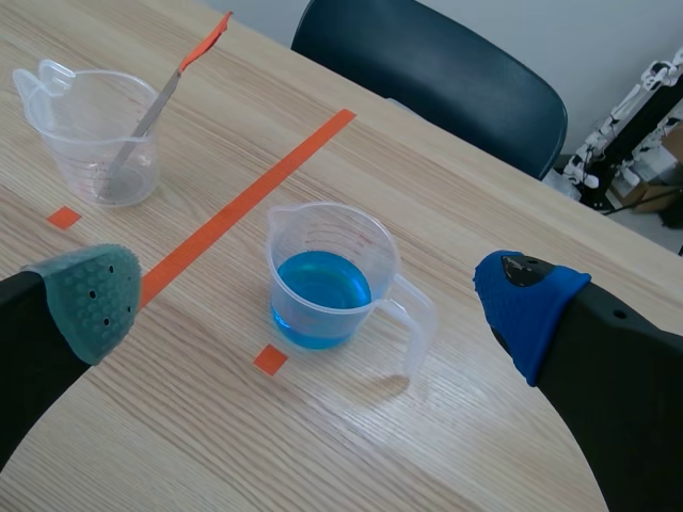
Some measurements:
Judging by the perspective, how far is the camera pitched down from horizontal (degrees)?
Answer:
52
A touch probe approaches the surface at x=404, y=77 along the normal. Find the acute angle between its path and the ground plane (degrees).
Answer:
9
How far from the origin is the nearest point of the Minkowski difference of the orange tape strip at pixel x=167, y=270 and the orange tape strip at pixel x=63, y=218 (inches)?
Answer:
3.3
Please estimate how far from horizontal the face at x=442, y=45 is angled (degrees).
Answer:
49
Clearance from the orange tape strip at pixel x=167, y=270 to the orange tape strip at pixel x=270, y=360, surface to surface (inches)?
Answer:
3.8
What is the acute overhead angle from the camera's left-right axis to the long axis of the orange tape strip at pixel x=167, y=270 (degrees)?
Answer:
59
